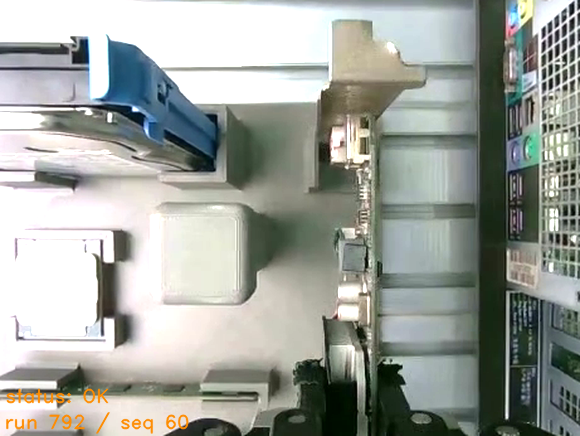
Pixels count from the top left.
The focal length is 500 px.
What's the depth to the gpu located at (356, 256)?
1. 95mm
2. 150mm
2
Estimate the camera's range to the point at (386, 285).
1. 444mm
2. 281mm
2
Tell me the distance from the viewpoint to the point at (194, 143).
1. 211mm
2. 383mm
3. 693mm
1
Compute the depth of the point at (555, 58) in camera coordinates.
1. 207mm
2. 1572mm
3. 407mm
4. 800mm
1
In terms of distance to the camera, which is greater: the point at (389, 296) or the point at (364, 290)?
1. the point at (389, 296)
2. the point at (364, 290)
1
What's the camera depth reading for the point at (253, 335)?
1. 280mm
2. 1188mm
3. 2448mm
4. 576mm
1
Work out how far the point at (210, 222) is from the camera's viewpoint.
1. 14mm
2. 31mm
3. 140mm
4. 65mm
3
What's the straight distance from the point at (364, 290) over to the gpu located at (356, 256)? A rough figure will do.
11mm
